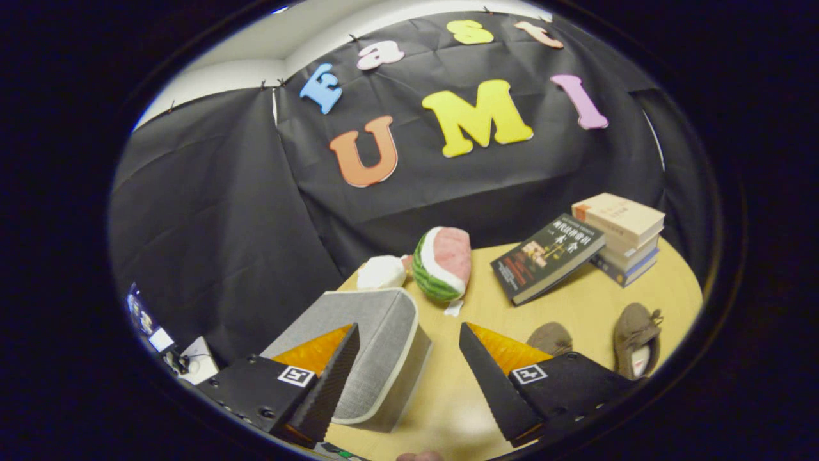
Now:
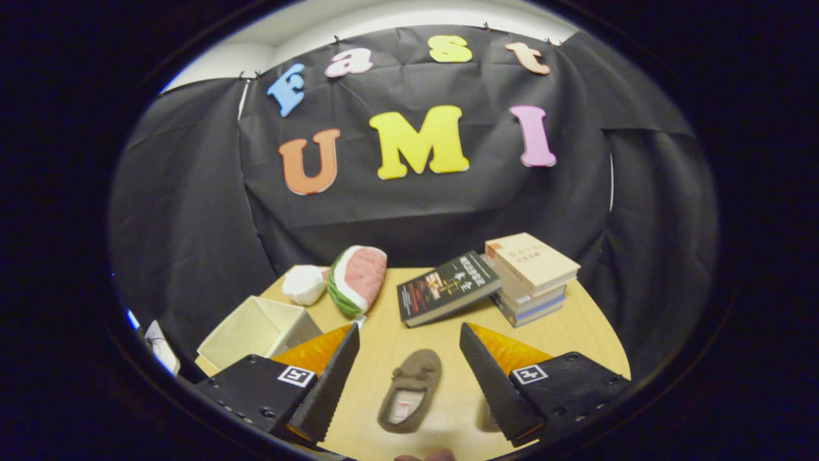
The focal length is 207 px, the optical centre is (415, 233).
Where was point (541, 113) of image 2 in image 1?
[577, 80]
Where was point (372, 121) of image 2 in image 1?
[425, 103]
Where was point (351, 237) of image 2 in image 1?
[424, 224]
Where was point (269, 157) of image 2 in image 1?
[320, 156]
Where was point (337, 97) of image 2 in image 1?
[379, 87]
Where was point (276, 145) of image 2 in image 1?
[325, 142]
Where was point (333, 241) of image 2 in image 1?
[403, 231]
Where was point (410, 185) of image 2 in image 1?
[477, 160]
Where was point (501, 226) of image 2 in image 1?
[577, 192]
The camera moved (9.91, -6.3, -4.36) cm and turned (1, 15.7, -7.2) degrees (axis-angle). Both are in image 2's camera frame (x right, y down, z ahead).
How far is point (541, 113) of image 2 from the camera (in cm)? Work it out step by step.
Match in image 1: (577, 80)
Lens distortion: too large to triangulate
Depth ≈ 59.6 cm
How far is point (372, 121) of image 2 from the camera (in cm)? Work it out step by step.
Match in image 1: (425, 103)
Lens distortion: too large to triangulate
Depth ≈ 69.7 cm
